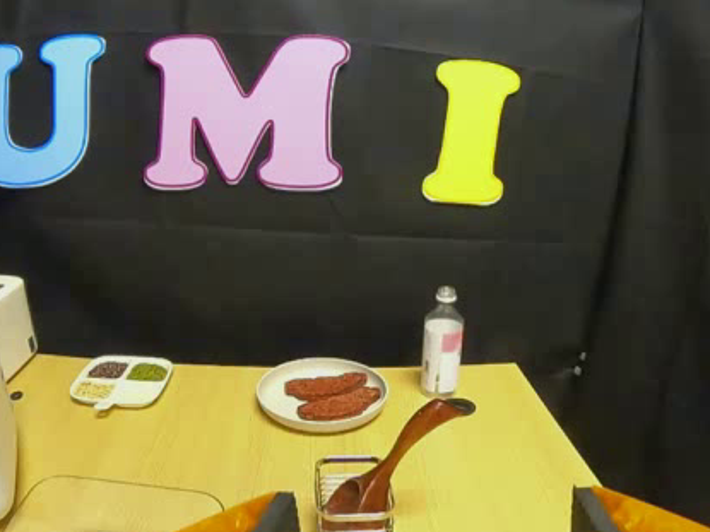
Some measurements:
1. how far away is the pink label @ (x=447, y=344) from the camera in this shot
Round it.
The pink label @ (x=447, y=344) sits about 80 centimeters away.
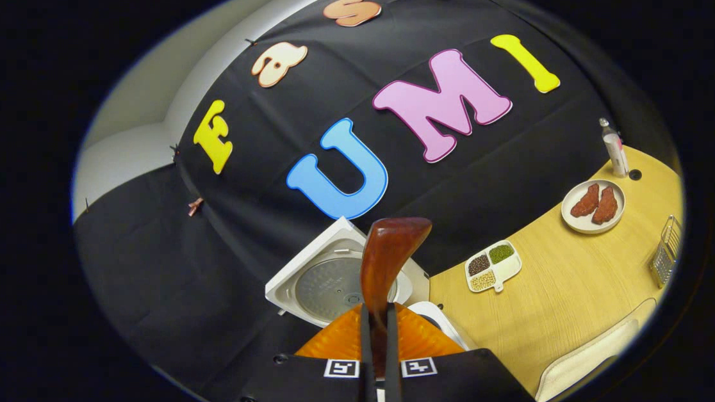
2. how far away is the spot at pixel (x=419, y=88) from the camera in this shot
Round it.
The spot at pixel (x=419, y=88) sits about 51 centimeters away.
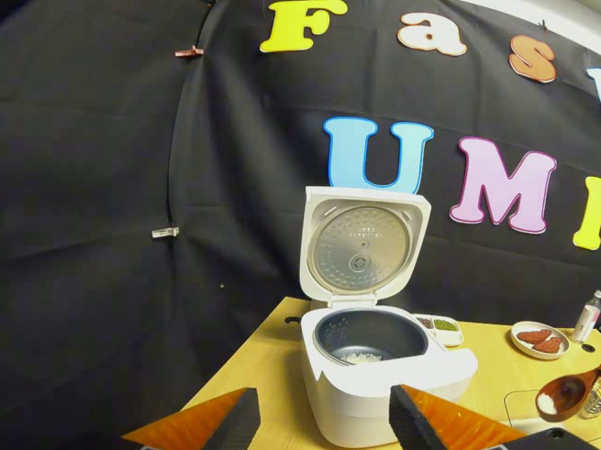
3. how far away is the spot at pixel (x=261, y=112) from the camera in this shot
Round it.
The spot at pixel (x=261, y=112) sits about 88 centimeters away.
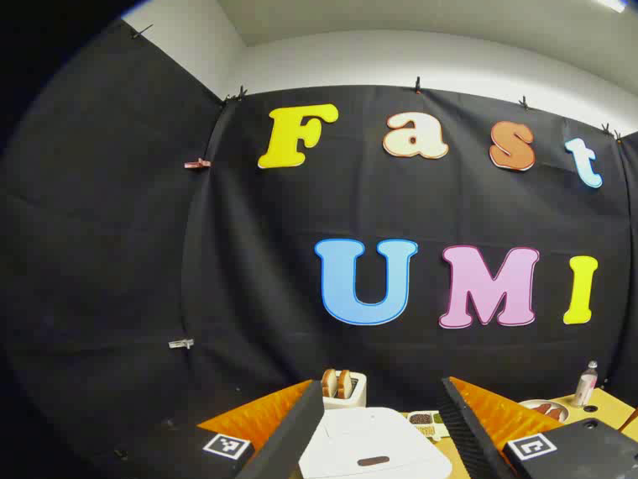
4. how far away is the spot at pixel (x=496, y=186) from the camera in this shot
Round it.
The spot at pixel (x=496, y=186) sits about 74 centimeters away.
